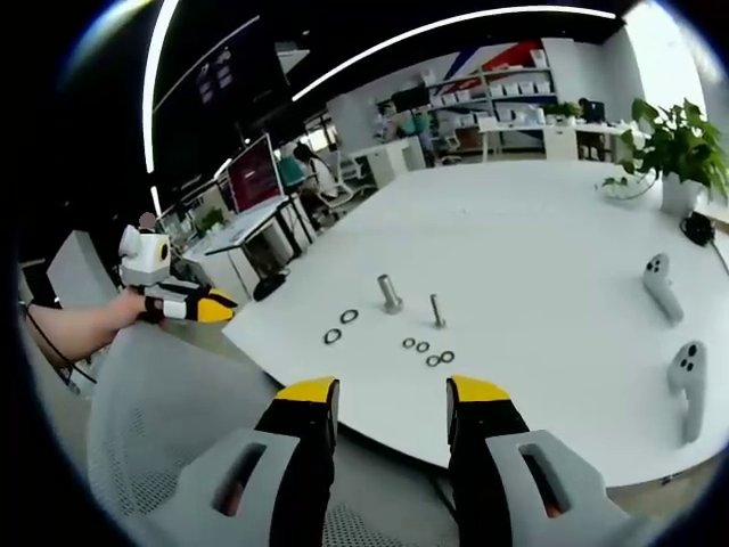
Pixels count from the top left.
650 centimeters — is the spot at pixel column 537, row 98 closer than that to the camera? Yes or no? yes
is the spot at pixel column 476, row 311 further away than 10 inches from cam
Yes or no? yes
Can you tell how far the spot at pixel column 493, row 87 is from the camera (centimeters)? About 341.9 centimeters from the camera.
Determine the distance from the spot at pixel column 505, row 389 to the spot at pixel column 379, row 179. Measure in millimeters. That's roughly 3731 millimeters.
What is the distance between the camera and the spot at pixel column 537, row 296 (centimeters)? I'd estimate 32.0 centimeters.
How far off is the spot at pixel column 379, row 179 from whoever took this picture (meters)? About 3.592 meters.
